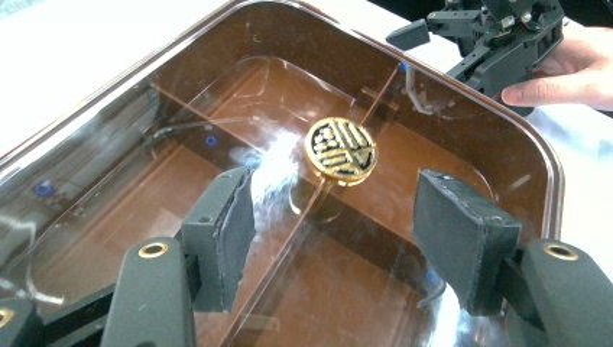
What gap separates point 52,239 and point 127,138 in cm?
7.1

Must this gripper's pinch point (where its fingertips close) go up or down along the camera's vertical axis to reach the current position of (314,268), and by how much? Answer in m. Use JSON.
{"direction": "down", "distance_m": 0.052}

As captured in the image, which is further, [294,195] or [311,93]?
[311,93]

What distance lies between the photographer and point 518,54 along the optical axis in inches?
8.82

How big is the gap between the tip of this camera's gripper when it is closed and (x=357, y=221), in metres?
0.075

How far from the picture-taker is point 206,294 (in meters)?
0.075

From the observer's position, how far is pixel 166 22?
0.938 feet

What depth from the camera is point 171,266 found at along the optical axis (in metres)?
0.062

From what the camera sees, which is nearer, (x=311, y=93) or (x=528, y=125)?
(x=528, y=125)

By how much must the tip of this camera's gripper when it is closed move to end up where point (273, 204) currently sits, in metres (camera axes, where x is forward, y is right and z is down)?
(0.097, -0.031, 0.013)

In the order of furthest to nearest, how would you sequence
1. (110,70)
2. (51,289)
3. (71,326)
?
1. (110,70)
2. (51,289)
3. (71,326)

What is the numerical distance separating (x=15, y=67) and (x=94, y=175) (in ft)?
0.424

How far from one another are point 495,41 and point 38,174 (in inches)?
11.94

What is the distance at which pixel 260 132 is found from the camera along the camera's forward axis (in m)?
0.243

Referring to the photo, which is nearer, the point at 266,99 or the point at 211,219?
the point at 211,219

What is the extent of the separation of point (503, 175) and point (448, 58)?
0.167 m

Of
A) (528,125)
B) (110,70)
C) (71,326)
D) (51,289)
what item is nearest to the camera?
(71,326)

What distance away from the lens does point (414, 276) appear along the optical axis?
205mm

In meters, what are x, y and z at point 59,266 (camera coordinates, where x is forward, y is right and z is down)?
(0.173, -0.137, 0.052)

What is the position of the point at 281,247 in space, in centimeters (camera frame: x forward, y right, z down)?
(19.8, -1.6, 4.7)

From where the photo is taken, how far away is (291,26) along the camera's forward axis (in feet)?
0.823

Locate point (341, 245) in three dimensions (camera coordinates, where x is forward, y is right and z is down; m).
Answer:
(0.208, 0.023, 0.047)

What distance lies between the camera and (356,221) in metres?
0.183

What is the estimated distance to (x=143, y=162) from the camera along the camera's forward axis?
0.695 ft

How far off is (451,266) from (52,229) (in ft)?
0.684

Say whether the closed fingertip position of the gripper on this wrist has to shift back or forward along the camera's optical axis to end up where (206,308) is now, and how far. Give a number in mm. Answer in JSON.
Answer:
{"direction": "back", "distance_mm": 38}

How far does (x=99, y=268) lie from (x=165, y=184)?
6.1 centimetres
